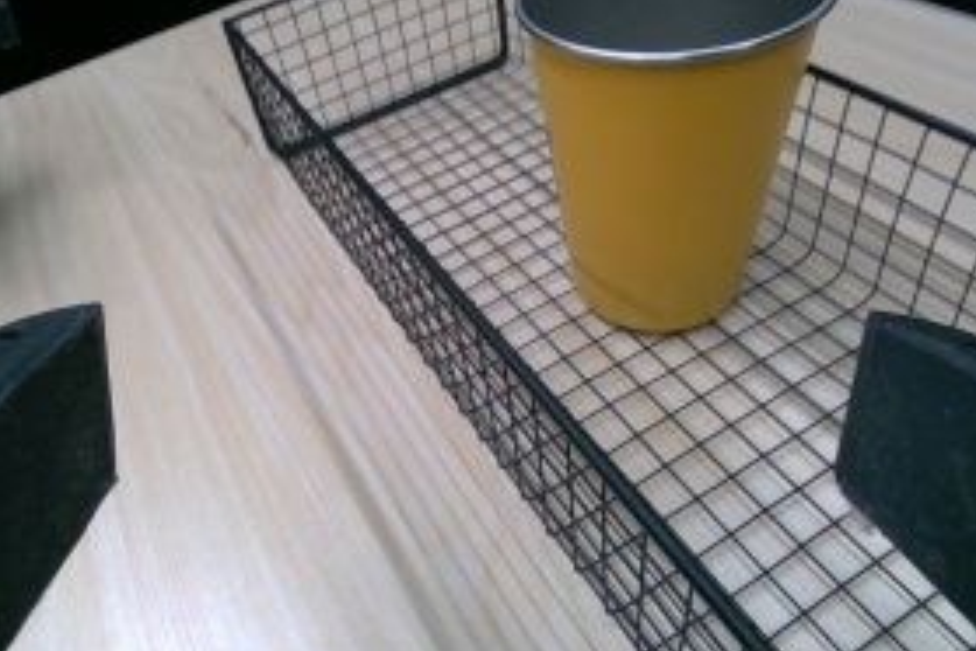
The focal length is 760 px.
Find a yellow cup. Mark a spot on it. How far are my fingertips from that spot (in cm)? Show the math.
Where the fingertips would meet: at (457, 317), depth ≈ 11.2 cm
Yellow cup: at (673, 131), depth ≈ 19.8 cm
Ahead = object depth - fingertip depth = 19.8 - 11.2 = 8.6 cm
Right of the fingertips ≈ 6.3 cm
Down from the fingertips ≈ -4.3 cm
Straight-line distance = √(ahead² + right² + down²) = √(8.6² + 6.3² + (-4.3)²) = 11.5 cm
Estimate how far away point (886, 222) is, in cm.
28.5
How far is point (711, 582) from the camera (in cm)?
12.7
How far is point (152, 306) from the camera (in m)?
0.335
